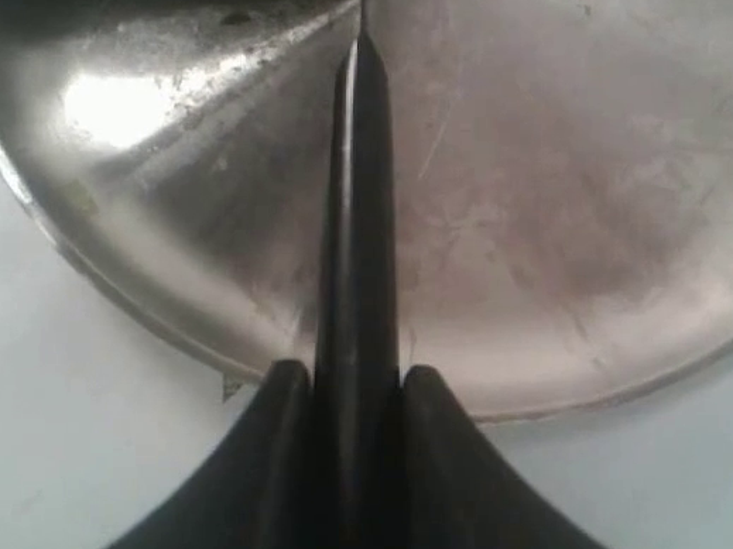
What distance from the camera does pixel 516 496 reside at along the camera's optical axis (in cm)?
8.0

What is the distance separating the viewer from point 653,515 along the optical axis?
7.44 inches

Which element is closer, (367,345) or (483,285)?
(367,345)

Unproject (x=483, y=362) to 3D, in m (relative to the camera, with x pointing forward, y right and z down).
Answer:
(0.181, 0.030, 0.023)

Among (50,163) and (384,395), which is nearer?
(384,395)

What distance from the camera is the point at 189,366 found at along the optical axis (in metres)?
0.195

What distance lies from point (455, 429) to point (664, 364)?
0.362 feet

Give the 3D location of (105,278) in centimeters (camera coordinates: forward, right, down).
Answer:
(16.8, -6.3, 0.1)

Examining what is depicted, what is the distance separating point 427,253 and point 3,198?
12.5cm

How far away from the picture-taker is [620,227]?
19.3 centimetres

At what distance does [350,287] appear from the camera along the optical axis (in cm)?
12.2

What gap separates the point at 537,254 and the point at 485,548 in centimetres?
12.8

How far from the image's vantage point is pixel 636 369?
18.4 centimetres

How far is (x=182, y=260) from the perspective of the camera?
0.566 ft

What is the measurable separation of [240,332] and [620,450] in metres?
0.108

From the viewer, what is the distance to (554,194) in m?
0.194

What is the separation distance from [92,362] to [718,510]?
0.175 m

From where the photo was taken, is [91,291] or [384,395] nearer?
[384,395]

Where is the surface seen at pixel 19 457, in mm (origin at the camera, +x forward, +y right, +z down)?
(189, -93, 49)

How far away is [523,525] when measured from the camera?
0.075 metres

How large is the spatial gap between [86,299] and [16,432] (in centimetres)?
4.0
